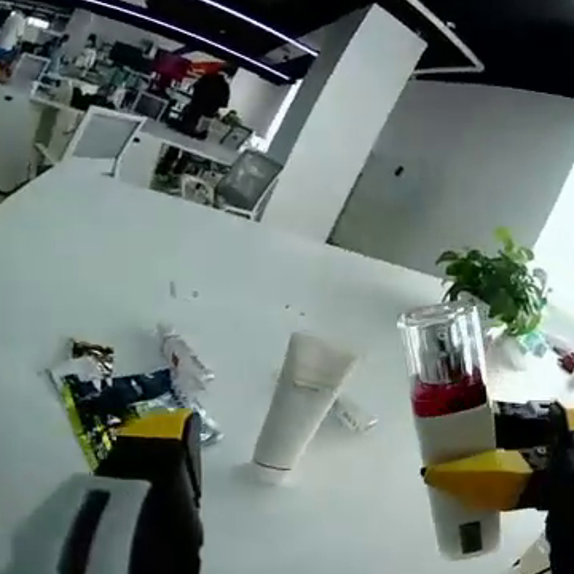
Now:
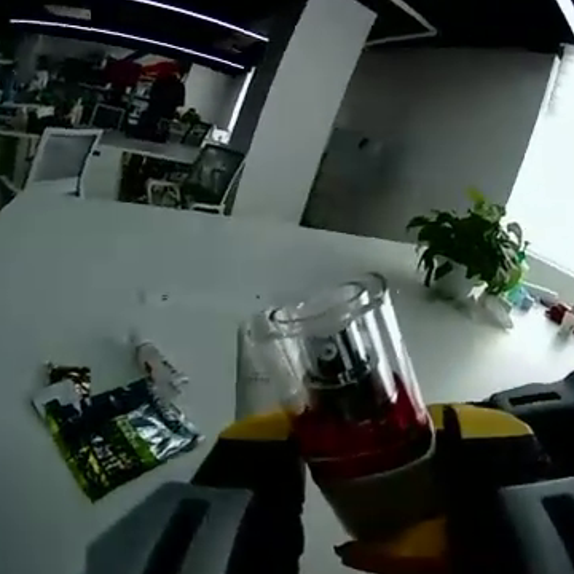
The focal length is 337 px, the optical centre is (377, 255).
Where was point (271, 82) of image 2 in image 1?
[317, 97]
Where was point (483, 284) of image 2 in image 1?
[503, 325]
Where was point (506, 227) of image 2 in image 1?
[532, 271]
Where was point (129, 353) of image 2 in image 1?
[156, 342]
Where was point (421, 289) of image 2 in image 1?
hidden
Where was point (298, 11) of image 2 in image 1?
[351, 31]
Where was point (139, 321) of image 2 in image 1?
[168, 314]
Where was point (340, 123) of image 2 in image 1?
[379, 147]
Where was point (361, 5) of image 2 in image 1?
[412, 33]
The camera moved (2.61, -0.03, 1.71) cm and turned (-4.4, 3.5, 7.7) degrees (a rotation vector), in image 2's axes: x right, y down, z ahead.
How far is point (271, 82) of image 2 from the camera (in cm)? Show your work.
In image 1: (317, 97)
Lens distortion: too large to triangulate
Depth ≈ 252.2 cm
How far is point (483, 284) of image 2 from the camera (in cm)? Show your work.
In image 1: (503, 325)
Lens distortion: too large to triangulate
Depth ≈ 105.6 cm
